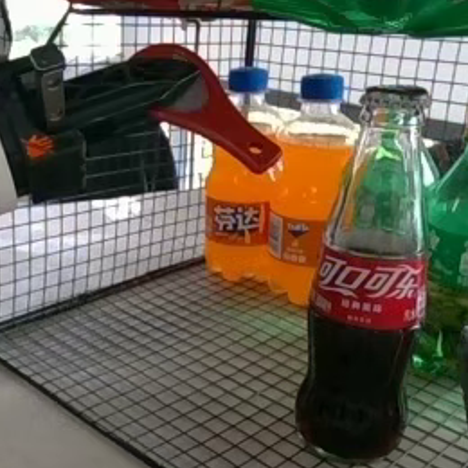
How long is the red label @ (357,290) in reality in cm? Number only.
4.9
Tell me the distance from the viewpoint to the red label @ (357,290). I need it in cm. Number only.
31.7
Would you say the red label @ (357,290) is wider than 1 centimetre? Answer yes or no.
Yes
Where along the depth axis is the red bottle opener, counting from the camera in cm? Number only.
35.2
